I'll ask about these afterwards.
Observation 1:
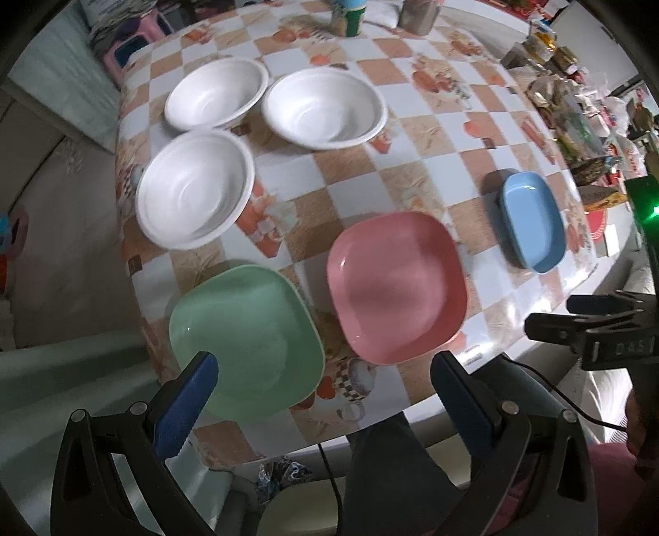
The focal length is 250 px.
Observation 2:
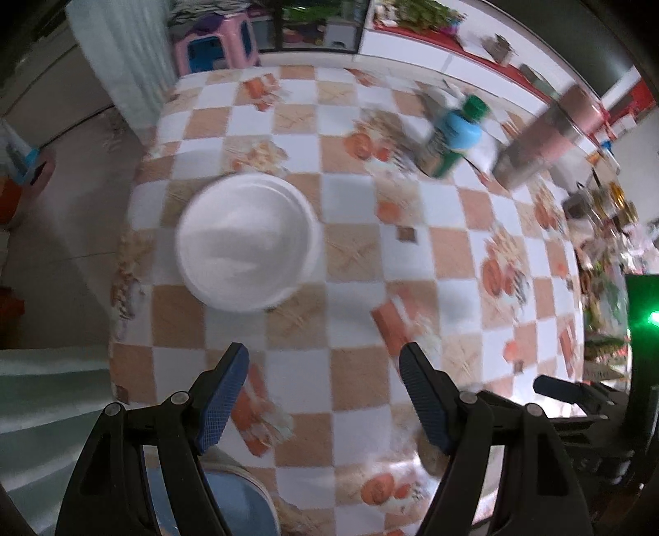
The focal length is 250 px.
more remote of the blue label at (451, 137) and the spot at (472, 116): The blue label at (451, 137)
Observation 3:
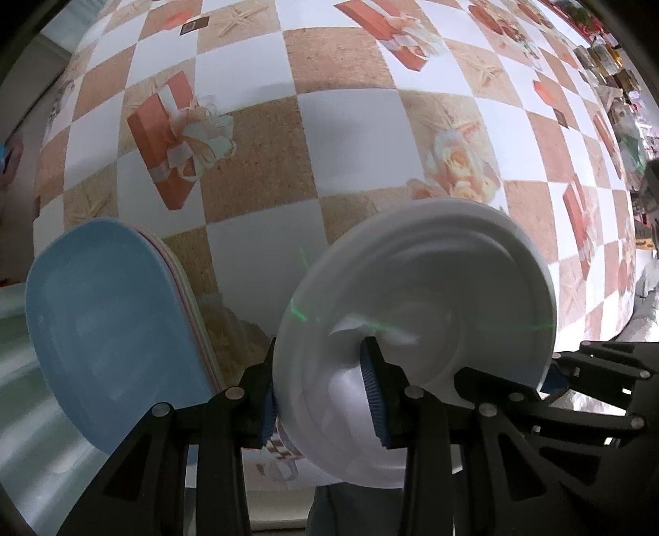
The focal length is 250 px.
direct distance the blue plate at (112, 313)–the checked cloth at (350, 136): 7 in
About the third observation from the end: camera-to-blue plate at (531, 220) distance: 11 in
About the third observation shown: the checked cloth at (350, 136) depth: 4 in
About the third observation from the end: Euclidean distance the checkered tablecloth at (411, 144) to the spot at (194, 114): 12 in
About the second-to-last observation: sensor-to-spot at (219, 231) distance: 10 in
